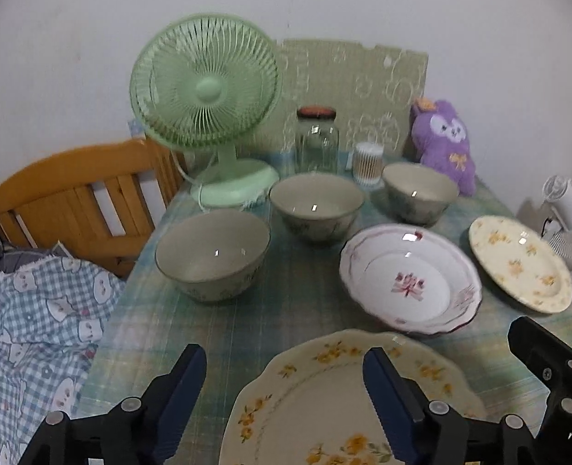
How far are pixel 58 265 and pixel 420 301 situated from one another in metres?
0.911

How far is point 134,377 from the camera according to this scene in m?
0.232

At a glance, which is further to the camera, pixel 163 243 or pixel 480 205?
pixel 480 205

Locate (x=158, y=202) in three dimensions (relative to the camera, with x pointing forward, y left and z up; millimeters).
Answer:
(698, 335, 89)

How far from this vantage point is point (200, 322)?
291 millimetres

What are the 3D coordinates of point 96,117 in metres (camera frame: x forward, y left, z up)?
(0.550, 0.464, 0.308)

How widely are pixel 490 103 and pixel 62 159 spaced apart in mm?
1113

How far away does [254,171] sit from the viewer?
1.808 feet

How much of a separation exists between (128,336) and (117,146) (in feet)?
1.648

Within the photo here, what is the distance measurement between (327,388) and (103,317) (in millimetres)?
616

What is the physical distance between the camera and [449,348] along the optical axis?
0.247 metres

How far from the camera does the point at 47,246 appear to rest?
74.5cm

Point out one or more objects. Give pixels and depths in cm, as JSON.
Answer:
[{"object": "table", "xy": [303, 317], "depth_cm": 29.2}, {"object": "pink-flower plate", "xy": [411, 278], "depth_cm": 32.4}, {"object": "big yellow-flower plate", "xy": [326, 450], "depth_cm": 17.3}]

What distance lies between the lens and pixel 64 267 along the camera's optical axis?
650 mm

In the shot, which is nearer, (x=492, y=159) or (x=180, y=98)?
(x=180, y=98)

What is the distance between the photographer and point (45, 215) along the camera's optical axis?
672 mm

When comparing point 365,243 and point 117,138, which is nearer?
point 365,243

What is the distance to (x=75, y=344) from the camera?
472 millimetres
